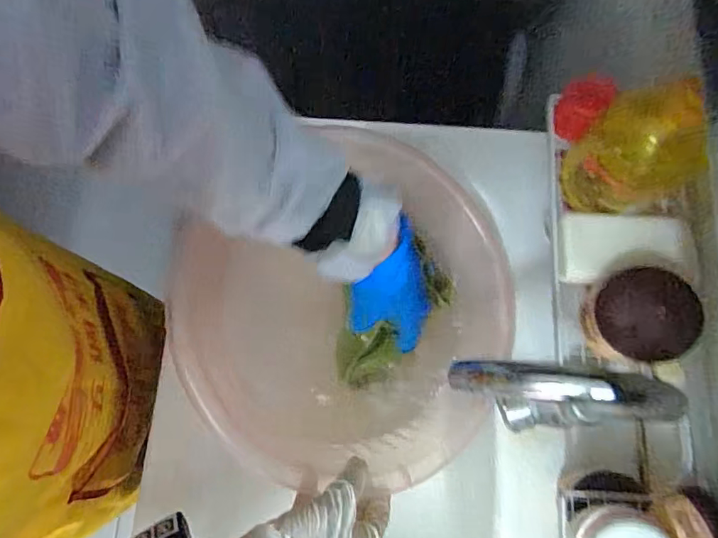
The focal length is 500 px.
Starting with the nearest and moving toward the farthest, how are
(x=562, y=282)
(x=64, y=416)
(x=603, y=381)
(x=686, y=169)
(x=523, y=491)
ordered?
(x=603, y=381) → (x=64, y=416) → (x=686, y=169) → (x=562, y=282) → (x=523, y=491)

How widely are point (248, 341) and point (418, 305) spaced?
197mm

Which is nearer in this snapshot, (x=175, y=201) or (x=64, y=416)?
(x=175, y=201)

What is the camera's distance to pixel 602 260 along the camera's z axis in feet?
1.444

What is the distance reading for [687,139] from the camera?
36.0 centimetres

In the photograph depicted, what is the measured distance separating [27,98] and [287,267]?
1.155 feet

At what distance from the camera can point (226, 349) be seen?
0.552 metres

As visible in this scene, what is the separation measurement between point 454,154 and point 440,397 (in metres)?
0.282

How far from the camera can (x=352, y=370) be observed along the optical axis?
0.567 metres

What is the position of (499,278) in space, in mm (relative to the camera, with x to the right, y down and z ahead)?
(158, 11, 577)

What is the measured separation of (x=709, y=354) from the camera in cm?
41.0

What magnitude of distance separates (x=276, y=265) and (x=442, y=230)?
0.184 meters

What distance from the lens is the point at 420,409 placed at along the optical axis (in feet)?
1.816

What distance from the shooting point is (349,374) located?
1.857 ft

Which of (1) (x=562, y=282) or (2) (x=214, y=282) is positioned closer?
(1) (x=562, y=282)

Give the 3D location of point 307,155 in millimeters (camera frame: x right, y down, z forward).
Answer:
(-32, -70, 309)

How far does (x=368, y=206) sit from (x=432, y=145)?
0.926 ft

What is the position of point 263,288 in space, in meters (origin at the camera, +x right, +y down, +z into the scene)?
(-0.108, 0.022, 0.552)

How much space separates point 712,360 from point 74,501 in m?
0.575

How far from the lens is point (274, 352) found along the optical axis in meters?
0.560

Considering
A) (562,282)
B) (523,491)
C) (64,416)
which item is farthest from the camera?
(523,491)

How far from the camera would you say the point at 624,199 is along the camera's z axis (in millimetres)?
424
